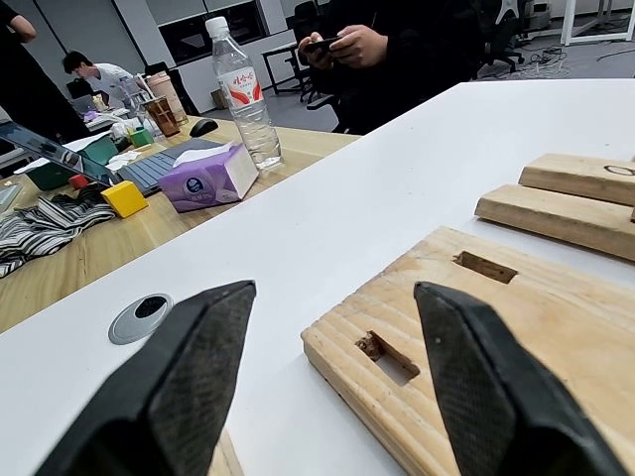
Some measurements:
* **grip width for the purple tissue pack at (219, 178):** 7 centimetres
